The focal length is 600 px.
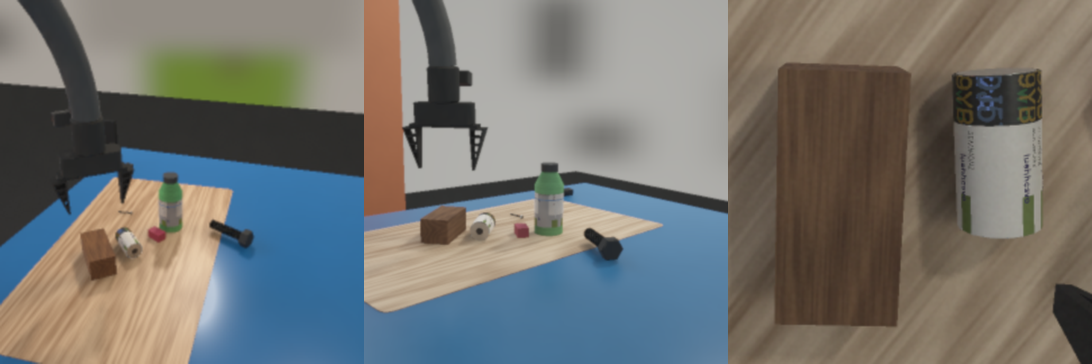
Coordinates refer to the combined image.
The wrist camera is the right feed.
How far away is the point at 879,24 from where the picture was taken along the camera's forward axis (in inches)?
9.26

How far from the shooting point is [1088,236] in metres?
0.27

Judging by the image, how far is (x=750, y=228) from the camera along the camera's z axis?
24.9 cm

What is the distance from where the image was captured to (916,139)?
24.9cm

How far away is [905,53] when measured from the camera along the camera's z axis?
0.785 ft

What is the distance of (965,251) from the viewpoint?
0.26 m

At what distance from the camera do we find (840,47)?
23.5 cm

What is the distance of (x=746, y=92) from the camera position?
23.5 cm
